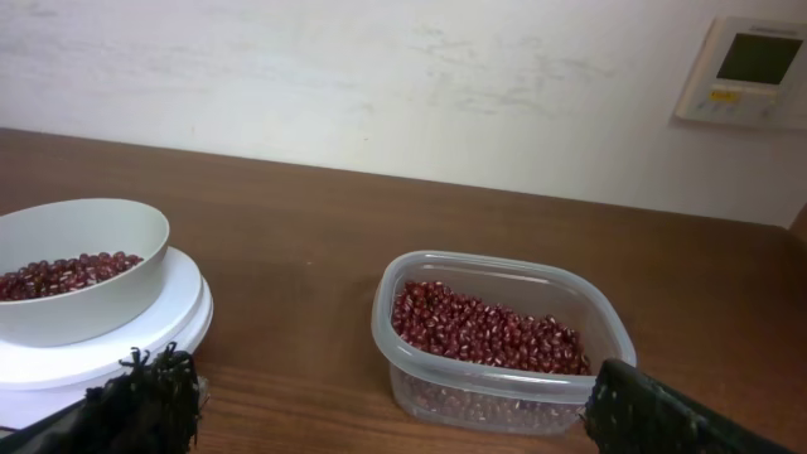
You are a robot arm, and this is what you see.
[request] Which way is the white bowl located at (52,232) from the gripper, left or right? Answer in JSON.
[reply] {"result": "left"}
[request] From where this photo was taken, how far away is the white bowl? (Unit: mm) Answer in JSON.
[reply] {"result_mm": 301}
